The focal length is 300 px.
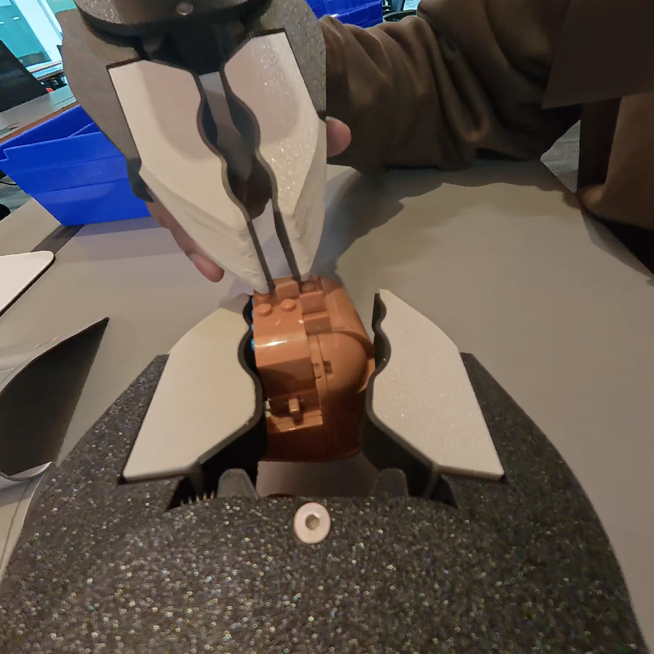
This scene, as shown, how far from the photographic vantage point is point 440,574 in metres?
0.046

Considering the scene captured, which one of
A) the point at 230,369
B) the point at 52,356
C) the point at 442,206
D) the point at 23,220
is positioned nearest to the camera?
the point at 230,369

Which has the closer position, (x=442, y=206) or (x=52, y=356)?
(x=52, y=356)

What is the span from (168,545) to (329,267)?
0.238 m

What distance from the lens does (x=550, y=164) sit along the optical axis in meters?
0.329

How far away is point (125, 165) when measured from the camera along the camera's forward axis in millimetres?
322

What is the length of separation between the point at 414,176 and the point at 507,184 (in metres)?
0.096

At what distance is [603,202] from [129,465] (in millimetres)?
320

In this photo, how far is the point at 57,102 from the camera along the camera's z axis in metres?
1.785

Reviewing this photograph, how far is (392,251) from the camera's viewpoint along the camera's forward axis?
0.879ft

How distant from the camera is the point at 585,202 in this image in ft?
0.842

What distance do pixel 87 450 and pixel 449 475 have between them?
76mm

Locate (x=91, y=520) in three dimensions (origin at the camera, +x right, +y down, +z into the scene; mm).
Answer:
(-42, 34, 53)

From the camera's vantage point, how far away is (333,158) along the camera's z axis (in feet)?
0.963

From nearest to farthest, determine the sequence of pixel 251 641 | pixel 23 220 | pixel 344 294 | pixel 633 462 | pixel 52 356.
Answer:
pixel 251 641 < pixel 344 294 < pixel 633 462 < pixel 52 356 < pixel 23 220

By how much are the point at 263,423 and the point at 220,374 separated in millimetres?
19

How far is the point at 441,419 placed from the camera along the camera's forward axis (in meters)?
0.073

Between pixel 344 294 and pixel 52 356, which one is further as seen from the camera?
pixel 52 356

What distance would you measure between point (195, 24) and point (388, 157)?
9.46 inches

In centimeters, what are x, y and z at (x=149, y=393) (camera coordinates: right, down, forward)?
(-4.6, 1.7, 7.7)

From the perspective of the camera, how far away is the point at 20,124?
1452 millimetres

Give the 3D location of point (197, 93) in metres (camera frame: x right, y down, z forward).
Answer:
(-0.045, -0.081, 0.100)
